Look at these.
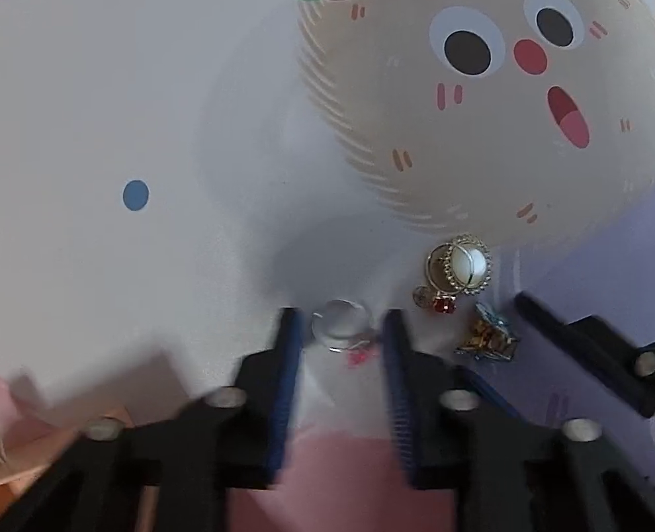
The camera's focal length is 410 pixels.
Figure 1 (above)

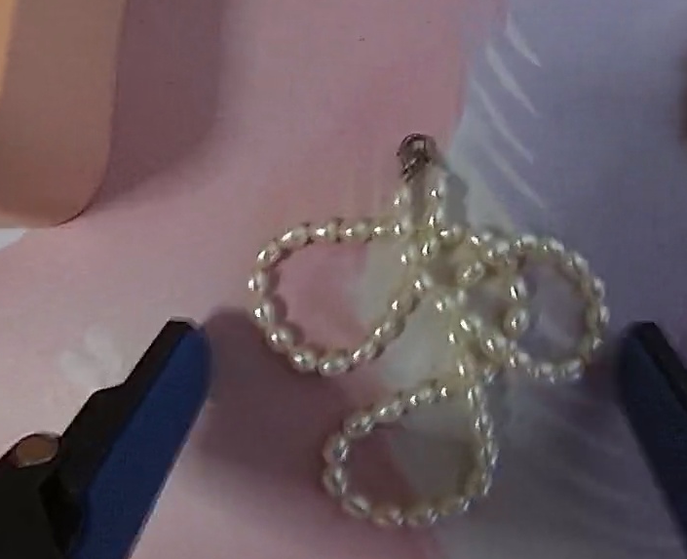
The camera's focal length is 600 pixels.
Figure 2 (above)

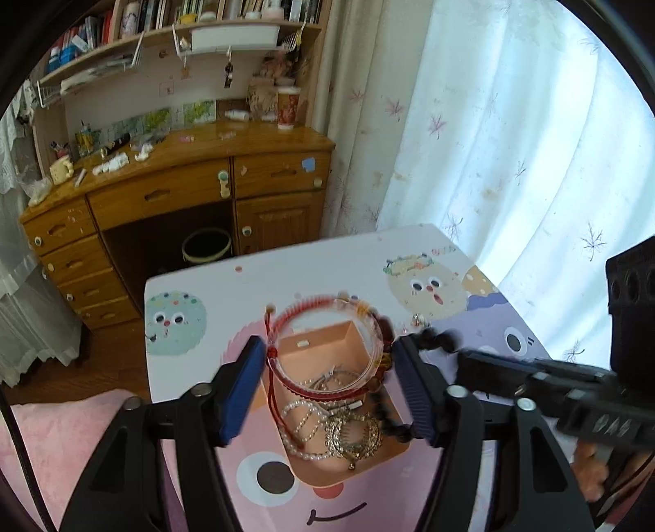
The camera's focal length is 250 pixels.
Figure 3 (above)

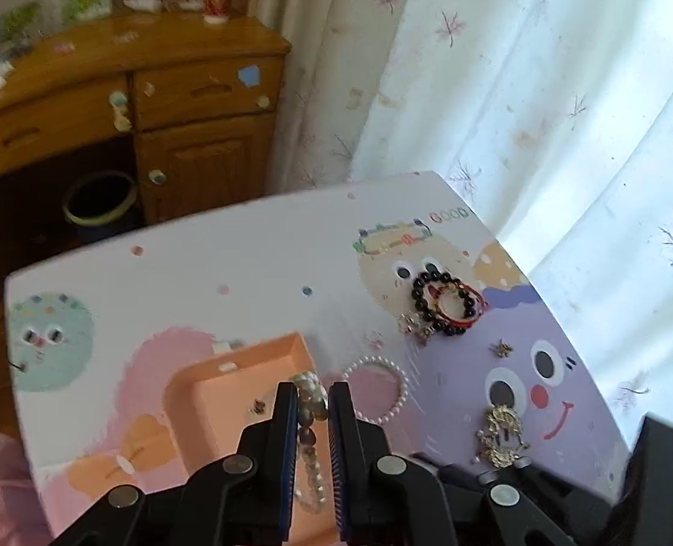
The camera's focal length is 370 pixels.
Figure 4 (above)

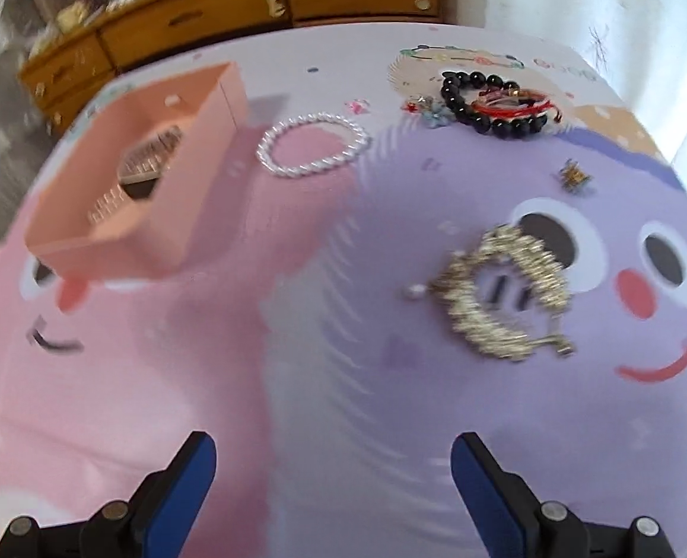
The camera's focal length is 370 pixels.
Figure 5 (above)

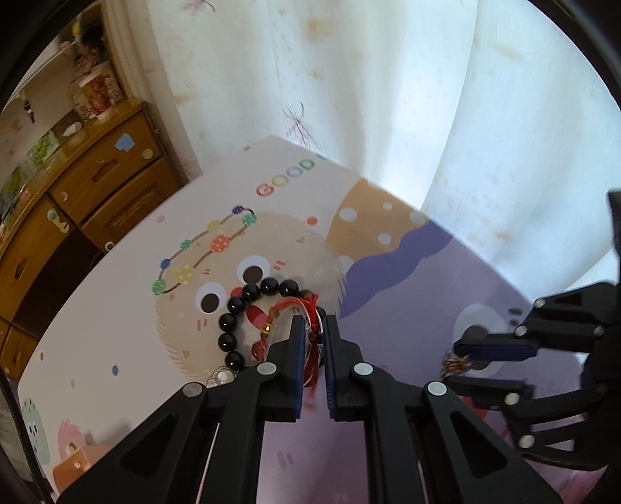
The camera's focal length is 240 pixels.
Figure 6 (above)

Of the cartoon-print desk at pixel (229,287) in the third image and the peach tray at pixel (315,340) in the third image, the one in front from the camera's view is the peach tray.
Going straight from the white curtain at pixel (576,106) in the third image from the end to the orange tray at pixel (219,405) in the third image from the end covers 56.2 cm.
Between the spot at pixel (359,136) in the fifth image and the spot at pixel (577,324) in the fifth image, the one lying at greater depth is the spot at pixel (359,136) in the fifth image.
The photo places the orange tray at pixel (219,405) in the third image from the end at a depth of 29.8 cm.
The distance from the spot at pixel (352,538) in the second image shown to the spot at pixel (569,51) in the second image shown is 12.0 cm.
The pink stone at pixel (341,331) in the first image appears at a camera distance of 13.1 cm.
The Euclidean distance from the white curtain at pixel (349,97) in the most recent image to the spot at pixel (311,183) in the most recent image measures 10.5 cm.
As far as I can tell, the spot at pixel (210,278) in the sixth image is 20.1 cm from the camera.
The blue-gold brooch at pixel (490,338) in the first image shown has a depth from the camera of 12.8 cm.
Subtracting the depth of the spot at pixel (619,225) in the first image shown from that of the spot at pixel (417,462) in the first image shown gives -5.6 cm.
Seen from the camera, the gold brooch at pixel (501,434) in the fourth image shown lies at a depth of 35.3 cm.
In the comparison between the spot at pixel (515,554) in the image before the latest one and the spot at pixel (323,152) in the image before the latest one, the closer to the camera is the spot at pixel (515,554) in the image before the latest one.
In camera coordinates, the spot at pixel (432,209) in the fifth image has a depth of 20.5 cm.
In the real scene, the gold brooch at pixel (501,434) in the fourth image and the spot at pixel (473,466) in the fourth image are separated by 5.5 cm, point to point.
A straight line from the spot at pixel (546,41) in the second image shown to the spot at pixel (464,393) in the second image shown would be 8.1 cm long.
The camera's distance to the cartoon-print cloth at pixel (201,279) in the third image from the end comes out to 37.2 cm.
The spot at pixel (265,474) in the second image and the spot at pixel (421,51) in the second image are 9.9 cm apart.
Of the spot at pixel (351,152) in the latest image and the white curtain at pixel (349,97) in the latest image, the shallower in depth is the white curtain at pixel (349,97) in the latest image.
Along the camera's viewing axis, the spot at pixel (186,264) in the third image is 101.5 cm out.
